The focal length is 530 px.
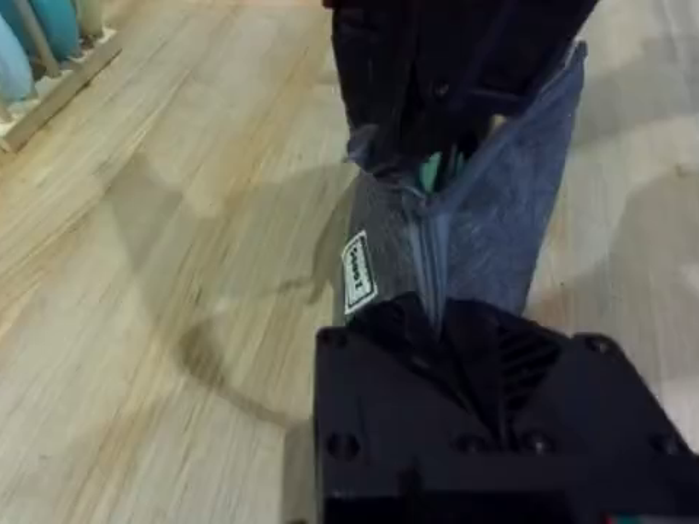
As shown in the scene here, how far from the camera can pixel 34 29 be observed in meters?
0.31

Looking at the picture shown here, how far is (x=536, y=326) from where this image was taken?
17.1 cm

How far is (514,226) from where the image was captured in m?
0.21

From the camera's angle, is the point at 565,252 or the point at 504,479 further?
the point at 565,252

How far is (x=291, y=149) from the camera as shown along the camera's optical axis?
0.35m

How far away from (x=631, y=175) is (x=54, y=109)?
15.19 inches

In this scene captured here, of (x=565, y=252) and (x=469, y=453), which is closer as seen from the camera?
(x=469, y=453)

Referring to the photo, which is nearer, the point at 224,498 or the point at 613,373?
the point at 613,373

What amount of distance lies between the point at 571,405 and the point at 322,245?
18.5 centimetres

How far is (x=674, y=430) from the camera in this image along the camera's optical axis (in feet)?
0.45

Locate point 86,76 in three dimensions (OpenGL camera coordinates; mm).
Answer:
(-187, 132, -364)

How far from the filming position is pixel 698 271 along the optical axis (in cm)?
32.3

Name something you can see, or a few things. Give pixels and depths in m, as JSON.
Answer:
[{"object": "wooden dish rack", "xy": [24, 121], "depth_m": 0.320}]

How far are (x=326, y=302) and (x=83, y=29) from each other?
0.26 meters

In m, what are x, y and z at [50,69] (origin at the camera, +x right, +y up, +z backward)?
(-0.198, 0.128, -0.337)

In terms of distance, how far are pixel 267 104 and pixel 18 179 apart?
16.9 centimetres

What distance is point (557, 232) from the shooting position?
330 mm

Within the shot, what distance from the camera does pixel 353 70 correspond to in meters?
0.20
